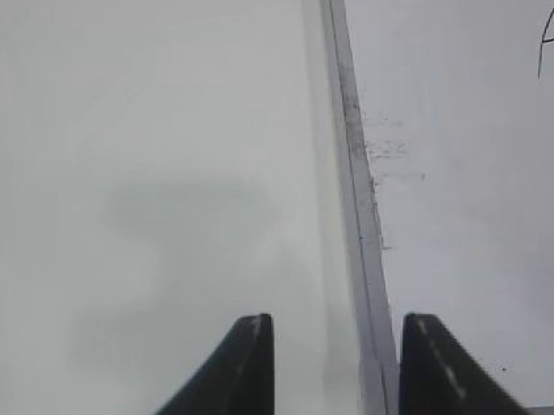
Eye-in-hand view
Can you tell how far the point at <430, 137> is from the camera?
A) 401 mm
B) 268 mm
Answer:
A)
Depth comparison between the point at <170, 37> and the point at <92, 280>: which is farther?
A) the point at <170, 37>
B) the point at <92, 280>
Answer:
A)
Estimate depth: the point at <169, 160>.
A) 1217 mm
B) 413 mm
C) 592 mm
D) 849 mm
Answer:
B)
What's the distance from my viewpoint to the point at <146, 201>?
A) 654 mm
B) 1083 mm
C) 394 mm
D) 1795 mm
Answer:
C)
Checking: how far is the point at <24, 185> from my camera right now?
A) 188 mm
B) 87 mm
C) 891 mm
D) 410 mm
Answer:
D)
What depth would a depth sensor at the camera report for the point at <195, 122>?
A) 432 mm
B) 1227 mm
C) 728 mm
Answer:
A)
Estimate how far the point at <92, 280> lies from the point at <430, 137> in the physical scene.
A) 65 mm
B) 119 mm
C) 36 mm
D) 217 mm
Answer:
D)
